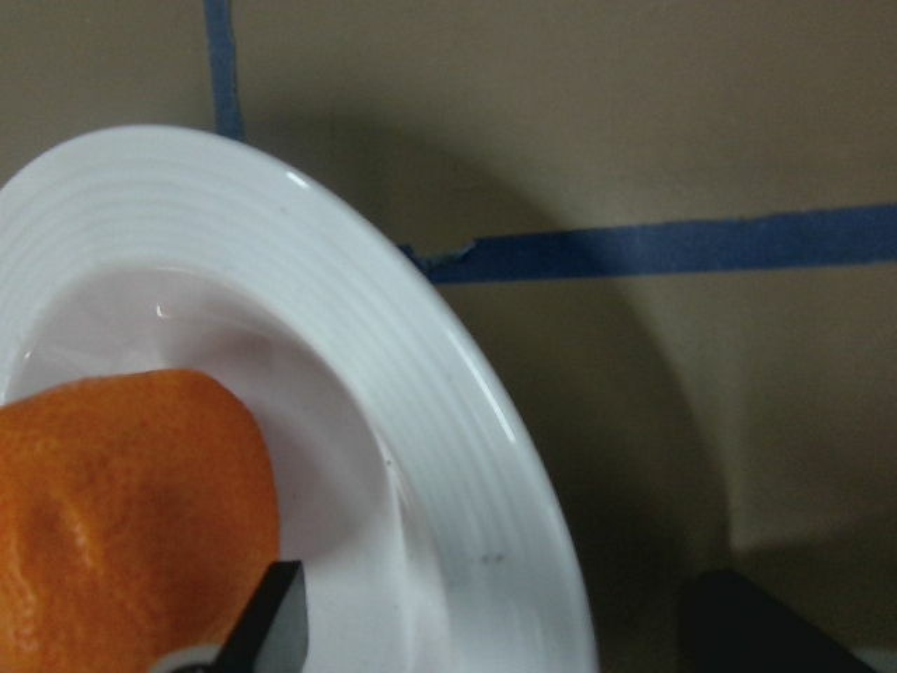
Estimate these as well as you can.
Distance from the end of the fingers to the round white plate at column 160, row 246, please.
Something like 11.2 centimeters.

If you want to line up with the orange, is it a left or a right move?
Going by the photo, left.

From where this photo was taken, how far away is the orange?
Roughly 13.0 centimeters.

